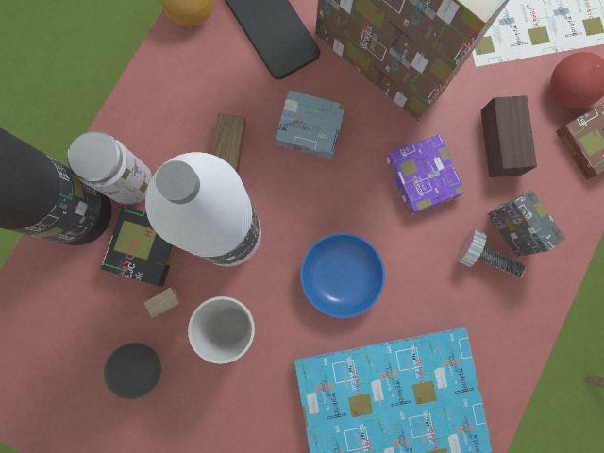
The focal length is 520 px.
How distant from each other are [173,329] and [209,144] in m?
0.249

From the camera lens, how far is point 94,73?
1.670 m

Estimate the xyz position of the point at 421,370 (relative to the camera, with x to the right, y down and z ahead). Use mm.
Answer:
(151, 182, 658)

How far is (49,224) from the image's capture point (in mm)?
562

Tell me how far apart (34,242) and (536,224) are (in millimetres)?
632

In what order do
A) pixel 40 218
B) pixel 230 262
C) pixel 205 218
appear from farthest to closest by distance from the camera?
pixel 230 262 > pixel 40 218 > pixel 205 218

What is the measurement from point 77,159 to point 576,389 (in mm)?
1558

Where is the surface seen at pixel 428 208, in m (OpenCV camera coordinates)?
(0.172, -0.025, 0.705)

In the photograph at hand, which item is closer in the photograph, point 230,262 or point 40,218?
point 40,218

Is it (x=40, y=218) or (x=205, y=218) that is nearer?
(x=205, y=218)

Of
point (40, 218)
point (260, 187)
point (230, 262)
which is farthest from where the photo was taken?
point (260, 187)

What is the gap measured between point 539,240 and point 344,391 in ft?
0.982

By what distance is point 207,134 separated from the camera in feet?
2.353

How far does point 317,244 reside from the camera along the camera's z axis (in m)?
0.674

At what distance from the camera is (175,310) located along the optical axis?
0.684m

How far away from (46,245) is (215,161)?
1.167 feet

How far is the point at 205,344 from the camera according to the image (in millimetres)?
610

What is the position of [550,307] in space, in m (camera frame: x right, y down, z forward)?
(0.333, 0.108, 0.692)

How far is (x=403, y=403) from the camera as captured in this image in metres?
0.652

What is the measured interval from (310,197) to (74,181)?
288 mm

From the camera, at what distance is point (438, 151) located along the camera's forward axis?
27.19 inches

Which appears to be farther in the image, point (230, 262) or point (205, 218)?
point (230, 262)

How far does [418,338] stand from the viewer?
2.179 ft
